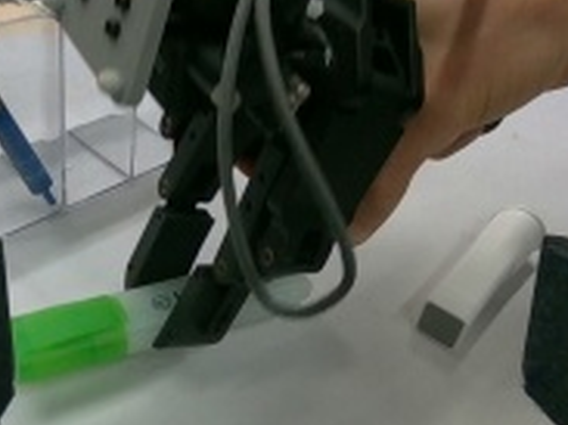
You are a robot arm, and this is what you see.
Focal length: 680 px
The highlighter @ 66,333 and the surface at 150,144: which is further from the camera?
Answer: surface at 150,144
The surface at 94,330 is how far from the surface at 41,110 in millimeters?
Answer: 99
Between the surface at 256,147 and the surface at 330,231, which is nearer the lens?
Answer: surface at 330,231
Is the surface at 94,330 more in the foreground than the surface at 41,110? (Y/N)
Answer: Y.
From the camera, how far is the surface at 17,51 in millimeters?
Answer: 247
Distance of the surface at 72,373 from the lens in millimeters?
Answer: 242
